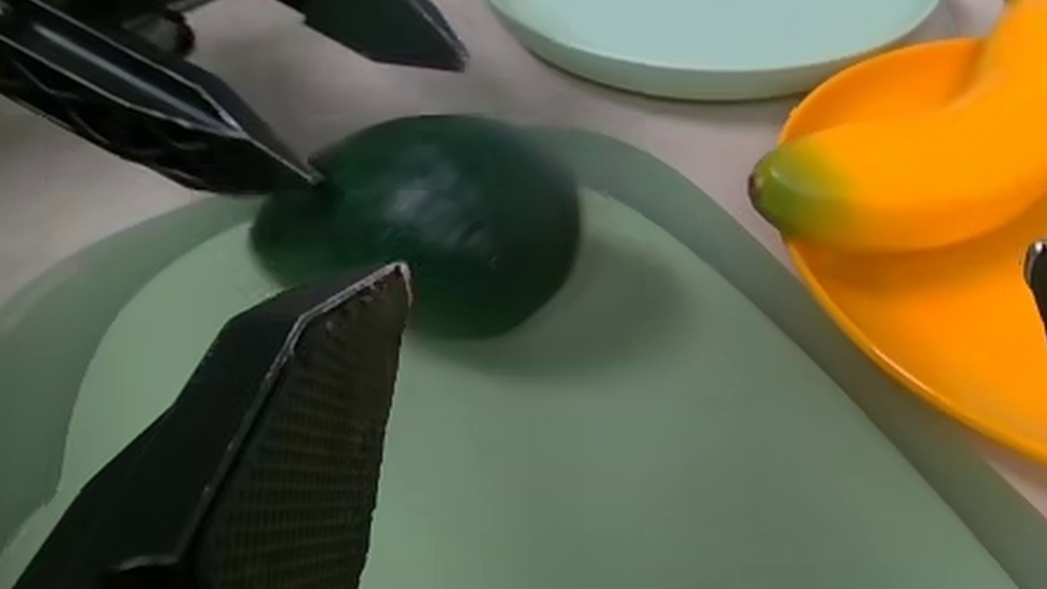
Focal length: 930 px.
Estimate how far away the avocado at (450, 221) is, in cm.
22.0
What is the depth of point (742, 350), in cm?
23.7
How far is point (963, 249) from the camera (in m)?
0.262
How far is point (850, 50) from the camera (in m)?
0.345
